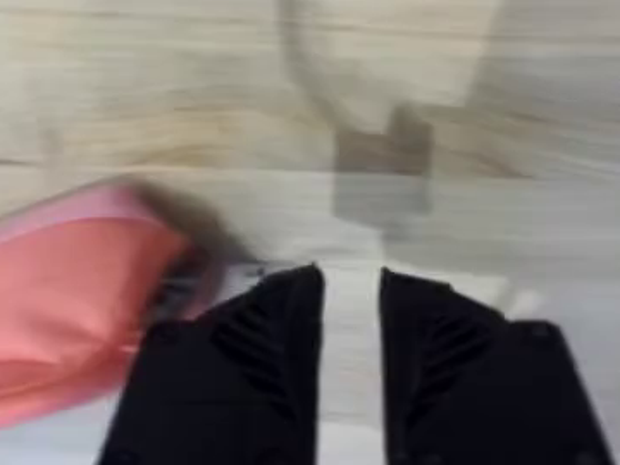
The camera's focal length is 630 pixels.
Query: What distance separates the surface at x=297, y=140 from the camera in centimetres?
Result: approx. 25.8 cm
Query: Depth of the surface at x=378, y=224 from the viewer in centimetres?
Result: approx. 26.7 cm
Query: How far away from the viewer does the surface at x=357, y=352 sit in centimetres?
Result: approx. 30.0 cm
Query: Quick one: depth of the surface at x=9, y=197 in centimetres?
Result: approx. 31.0 cm
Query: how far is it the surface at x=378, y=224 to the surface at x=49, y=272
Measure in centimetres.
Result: approx. 13.7 cm
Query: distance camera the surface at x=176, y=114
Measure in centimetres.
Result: approx. 26.7 cm
